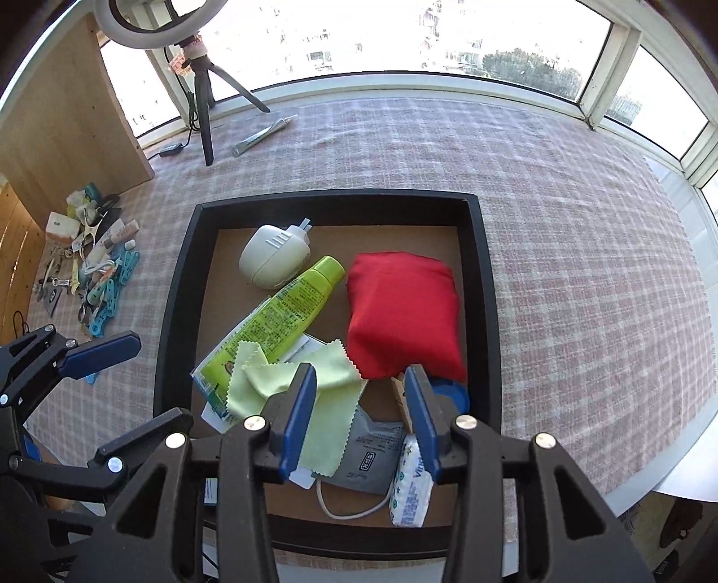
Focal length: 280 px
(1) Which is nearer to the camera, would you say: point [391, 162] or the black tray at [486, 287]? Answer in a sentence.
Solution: From the camera's viewpoint, the closer of point [391, 162] and the black tray at [486, 287] is the black tray at [486, 287].
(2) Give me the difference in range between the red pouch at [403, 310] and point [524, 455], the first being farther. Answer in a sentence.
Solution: From the camera, the red pouch at [403, 310] is more distant than point [524, 455] by 15.9cm.
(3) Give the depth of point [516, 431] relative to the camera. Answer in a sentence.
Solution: In camera coordinates, point [516, 431] has a depth of 22.5cm.
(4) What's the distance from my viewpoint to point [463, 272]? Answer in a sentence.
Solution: Seen from the camera, point [463, 272] lies at a depth of 27.8cm.
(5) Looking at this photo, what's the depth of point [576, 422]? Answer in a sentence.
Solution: The z-distance from the camera to point [576, 422] is 21.8cm.
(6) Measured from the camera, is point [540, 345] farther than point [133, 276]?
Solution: No
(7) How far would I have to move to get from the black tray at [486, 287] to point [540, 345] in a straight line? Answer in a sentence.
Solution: The segment joining the black tray at [486, 287] and point [540, 345] has a length of 10.6cm.
